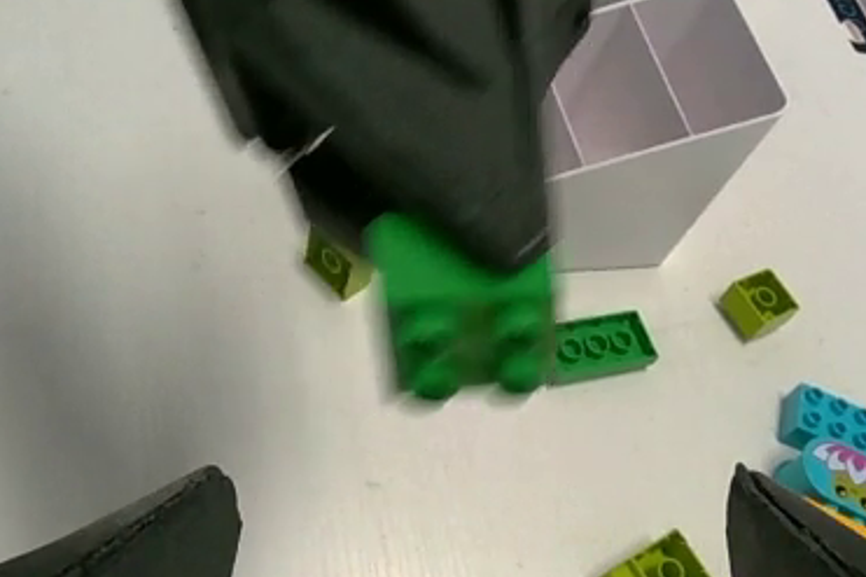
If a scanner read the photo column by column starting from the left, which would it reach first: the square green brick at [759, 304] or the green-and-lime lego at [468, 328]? The green-and-lime lego.
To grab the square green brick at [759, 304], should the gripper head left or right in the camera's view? Right.
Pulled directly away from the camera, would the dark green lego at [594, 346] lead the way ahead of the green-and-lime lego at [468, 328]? Yes.
